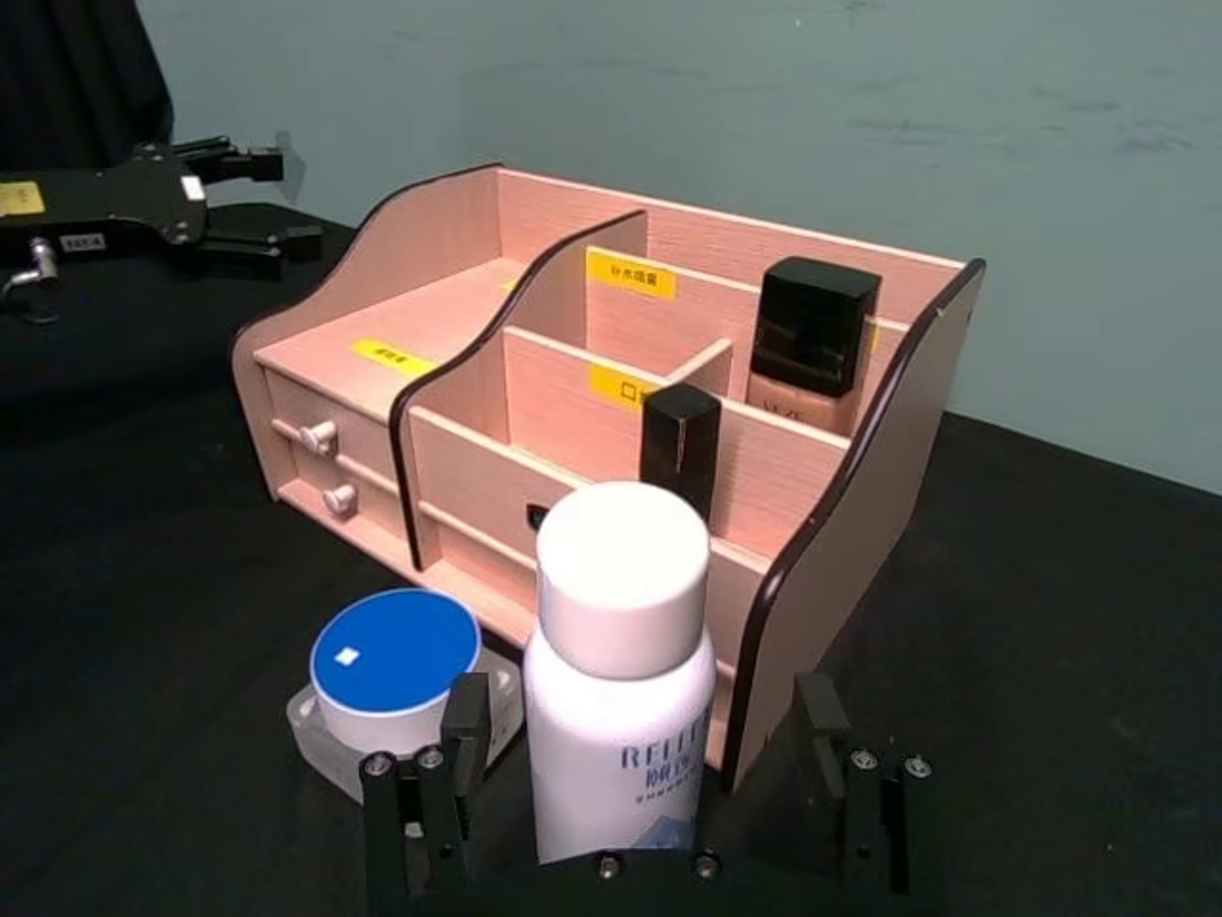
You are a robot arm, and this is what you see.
- Depth-wise, the bottle at (621,663) or the blue lid: which comes first?
- The bottle
- Any idea how wide the blue lid is? Report lengths in cm.
- Around 5.2 cm
- What is the direct line distance between the bottle at (621,663) and the blue lid at (392,650)? Report lengths in cm.
- Around 11.9 cm
